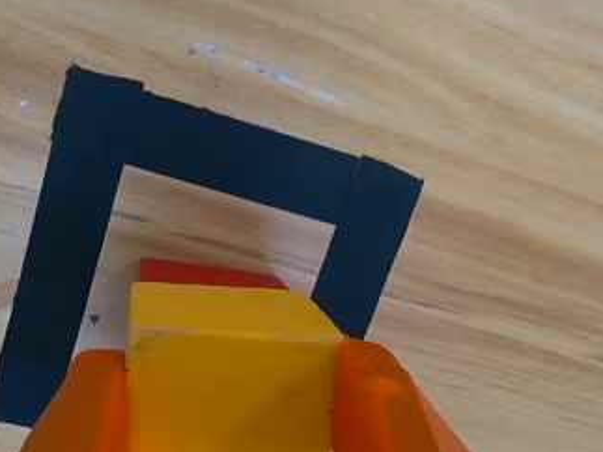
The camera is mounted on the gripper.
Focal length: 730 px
### The yellow cube at <226, 404> vs pixel <8, 415>: is the first one nearer the camera?
A: Yes
B: No
A

### If I drew a straight line from pixel <107, 223> to the yellow cube at <226, 404>, how long would it be?
A: 395 mm
B: 39 mm
C: 84 mm
D: 182 mm
C

### What is the depth value of pixel <519, 451>?
A: 111 mm
B: 514 mm
C: 239 mm
C

### Could you check which is nearer to the camera, pixel <600, 290> or pixel <107, 223>?
A: pixel <600, 290>
B: pixel <107, 223>
B

### does pixel <402, 439> exceed 56 mm in distance from the camera
A: Yes
B: No
A

### Could you tell me how far apart pixel <402, 439> and pixel <519, 451> really are?
A: 102 mm
B: 145 mm
C: 71 mm
D: 208 mm
B

### I'd like the distance from the camera to pixel <127, 73>.
A: 103 mm
B: 196 mm
B

### Work out how far pixel <105, 83> is from the camera's viewpoint.
A: 427 mm
B: 195 mm
C: 289 mm
B

